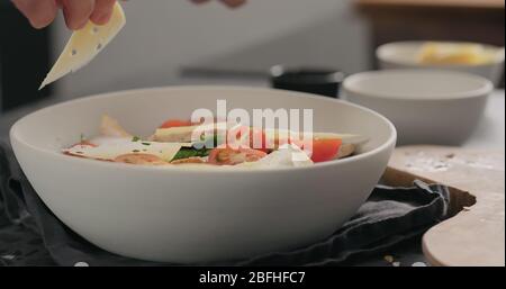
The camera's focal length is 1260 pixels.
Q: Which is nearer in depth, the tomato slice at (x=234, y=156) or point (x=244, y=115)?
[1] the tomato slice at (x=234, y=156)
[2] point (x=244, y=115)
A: [1] the tomato slice at (x=234, y=156)
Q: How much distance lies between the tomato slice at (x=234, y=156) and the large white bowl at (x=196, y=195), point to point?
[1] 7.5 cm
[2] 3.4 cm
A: [1] 7.5 cm
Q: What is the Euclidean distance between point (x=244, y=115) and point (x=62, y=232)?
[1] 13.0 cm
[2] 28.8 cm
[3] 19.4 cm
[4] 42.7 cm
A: [3] 19.4 cm
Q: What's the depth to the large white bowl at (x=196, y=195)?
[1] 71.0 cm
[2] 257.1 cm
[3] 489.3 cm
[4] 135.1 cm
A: [1] 71.0 cm
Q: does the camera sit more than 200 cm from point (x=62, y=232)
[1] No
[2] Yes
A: [1] No
